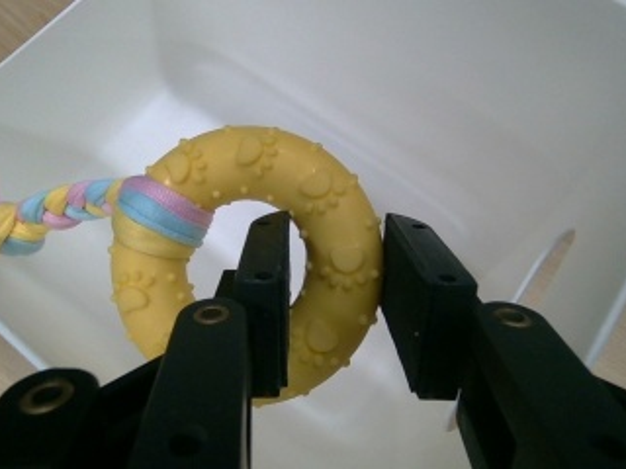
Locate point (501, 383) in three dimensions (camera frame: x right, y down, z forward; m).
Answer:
(0.028, 0.022, 0.062)

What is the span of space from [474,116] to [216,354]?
0.184m

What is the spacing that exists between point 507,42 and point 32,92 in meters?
0.231

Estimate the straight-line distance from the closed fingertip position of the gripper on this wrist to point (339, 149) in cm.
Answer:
17.3

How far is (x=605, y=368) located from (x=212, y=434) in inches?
10.28

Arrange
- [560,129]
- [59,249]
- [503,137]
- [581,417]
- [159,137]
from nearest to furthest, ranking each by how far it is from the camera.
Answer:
1. [581,417]
2. [560,129]
3. [503,137]
4. [59,249]
5. [159,137]

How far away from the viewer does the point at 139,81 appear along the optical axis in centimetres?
27.5

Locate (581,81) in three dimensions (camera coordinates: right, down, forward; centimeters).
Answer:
(9.7, -5.5, 15.5)

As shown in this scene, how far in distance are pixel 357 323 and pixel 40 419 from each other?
0.064 m

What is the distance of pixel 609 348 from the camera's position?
0.791 ft

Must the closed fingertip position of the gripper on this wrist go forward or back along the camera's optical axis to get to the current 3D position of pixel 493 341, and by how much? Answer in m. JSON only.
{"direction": "back", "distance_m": 0.045}

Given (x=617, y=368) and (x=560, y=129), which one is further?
(x=617, y=368)

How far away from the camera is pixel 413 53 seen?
0.649 ft

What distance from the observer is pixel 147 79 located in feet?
0.914

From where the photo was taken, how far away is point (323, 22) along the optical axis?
0.217 m

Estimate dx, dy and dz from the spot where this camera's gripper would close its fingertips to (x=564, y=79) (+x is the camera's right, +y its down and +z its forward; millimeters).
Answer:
(88, -67, 47)

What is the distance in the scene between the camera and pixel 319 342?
0.098 metres

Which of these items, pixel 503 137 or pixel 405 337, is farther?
pixel 503 137

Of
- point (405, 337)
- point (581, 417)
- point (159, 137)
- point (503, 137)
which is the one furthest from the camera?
point (159, 137)

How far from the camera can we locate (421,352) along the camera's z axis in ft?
0.261

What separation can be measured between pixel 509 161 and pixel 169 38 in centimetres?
22.0

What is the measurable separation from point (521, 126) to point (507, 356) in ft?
0.511

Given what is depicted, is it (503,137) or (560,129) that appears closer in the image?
(560,129)

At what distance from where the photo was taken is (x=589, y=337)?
0.102 metres

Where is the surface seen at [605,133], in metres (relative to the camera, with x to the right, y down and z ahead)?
(0.105, -0.036, 0.154)

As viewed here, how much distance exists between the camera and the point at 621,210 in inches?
5.02

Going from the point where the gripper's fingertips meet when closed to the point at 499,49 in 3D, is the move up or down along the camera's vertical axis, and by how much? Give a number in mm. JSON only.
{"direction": "up", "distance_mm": 82}
